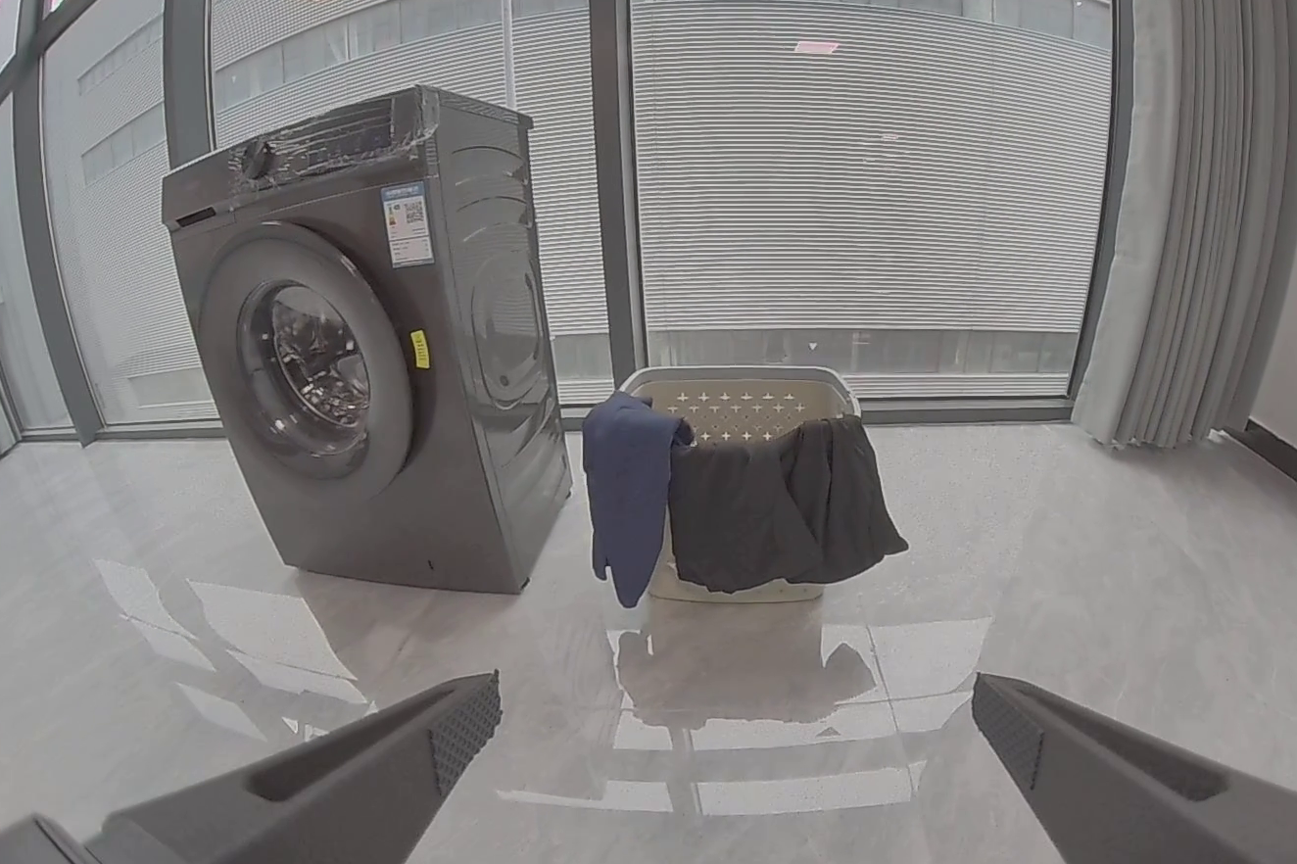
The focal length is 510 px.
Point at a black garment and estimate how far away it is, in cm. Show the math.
Location: (796, 505)
Edge pixels: (671, 533), (881, 489)
Apparent size = sqrt((881 - 671)^2 + (533 - 489)^2) = 215 px
True size: about 31.2 cm
Depth = focal length * true size / apparent size = 510 * 31.2 / 215 = 74.0 cm
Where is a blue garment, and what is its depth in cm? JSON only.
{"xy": [627, 438], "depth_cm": 68.9}
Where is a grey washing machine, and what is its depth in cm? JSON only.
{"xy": [360, 250], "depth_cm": 59.8}
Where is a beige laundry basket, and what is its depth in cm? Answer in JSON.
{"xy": [725, 402], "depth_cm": 95.6}
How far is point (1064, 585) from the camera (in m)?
0.851
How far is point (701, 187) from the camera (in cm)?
130.1
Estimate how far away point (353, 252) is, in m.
0.598
